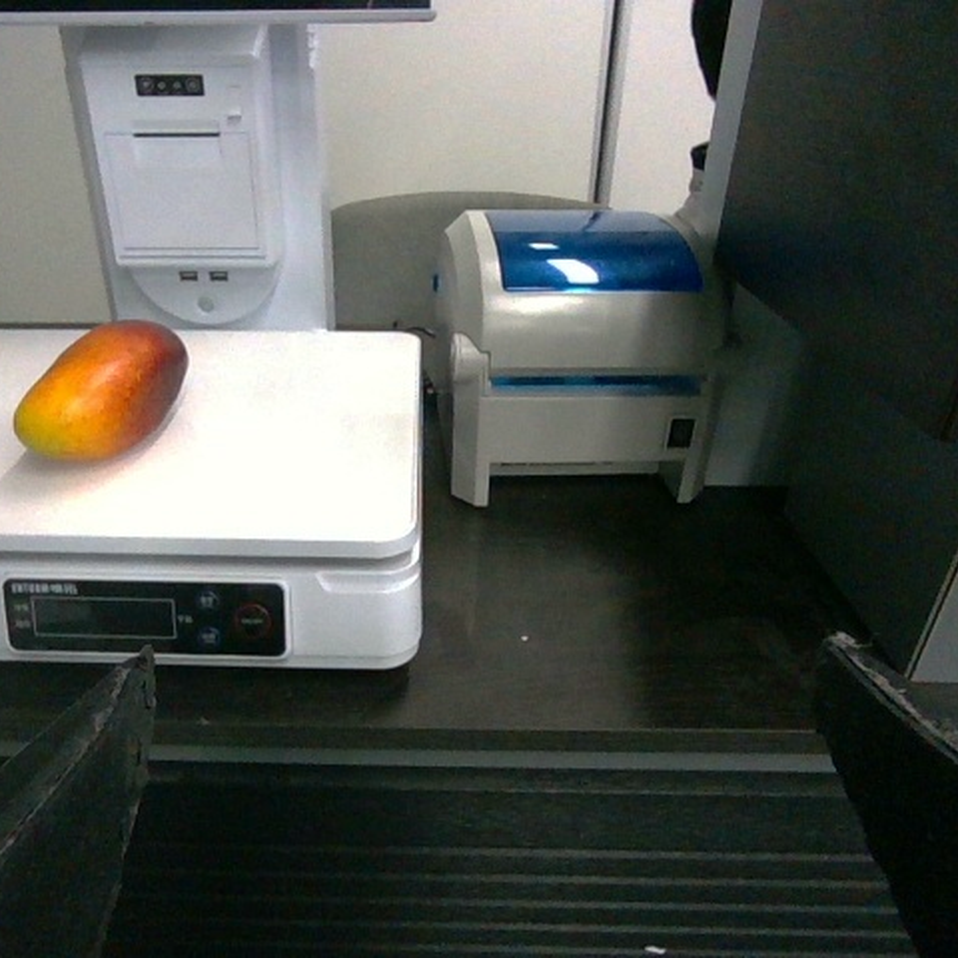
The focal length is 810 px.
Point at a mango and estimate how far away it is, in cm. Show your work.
Location: (112, 388)
Opposite edges: (60, 354), (151, 434)
Size in pixels = sqrt((151 - 60)**2 + (434 - 354)**2) = 121 px
Actual size ~ 6.0 cm
Distance from the camera = focal length * actual size / size in pixels = 810 * 6.0 / 121 = 40.2 cm
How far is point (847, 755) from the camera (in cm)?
9.2
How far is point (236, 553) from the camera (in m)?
0.363
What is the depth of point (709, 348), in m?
0.502
